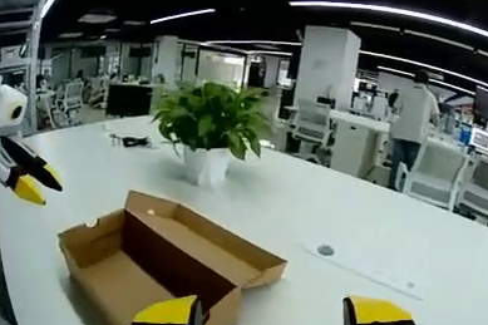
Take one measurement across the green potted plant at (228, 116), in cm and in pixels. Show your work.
True size ≈ 28.7 cm
Endpoints: (182, 145), (262, 96)
Size in pixels = √((262 − 182)² + (145 − 96)²) = 94 px
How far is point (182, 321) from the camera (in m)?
0.074
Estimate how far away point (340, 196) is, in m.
0.898
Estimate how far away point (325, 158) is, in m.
3.709
